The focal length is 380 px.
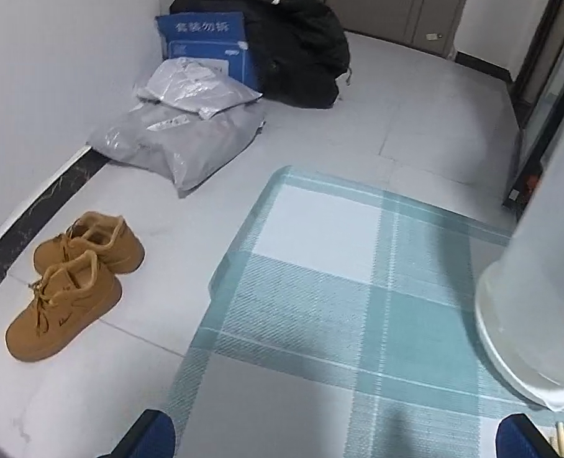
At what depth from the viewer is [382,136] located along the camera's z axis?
1.203 m

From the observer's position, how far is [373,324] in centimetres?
20.4

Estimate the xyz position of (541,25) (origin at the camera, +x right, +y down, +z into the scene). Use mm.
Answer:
(1266, -1168, 1464)

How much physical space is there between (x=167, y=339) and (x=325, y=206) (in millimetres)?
489

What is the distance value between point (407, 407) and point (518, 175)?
98.2cm

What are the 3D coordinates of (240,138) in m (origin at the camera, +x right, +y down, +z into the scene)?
(-0.116, -0.247, 1.024)

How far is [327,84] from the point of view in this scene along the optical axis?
4.006 feet

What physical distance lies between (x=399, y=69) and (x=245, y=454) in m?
1.918

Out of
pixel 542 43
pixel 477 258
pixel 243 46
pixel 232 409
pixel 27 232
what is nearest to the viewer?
pixel 232 409

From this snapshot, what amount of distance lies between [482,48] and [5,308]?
2.520 metres

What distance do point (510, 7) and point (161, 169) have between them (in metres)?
2.080

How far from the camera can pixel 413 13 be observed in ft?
6.471

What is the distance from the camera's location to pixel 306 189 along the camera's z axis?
0.934 feet

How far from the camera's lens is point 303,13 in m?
1.041

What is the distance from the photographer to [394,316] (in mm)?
209

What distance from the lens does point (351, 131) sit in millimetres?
1205

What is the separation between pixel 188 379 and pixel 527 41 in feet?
8.022

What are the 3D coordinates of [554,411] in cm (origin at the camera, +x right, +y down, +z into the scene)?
(16.0, 10.0, 16.3)

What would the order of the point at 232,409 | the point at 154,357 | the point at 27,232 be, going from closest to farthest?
the point at 232,409 < the point at 154,357 < the point at 27,232

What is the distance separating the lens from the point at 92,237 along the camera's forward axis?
0.701 metres

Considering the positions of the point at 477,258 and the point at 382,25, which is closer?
the point at 477,258

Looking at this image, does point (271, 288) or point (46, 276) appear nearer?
point (271, 288)

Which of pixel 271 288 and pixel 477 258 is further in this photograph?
pixel 477 258
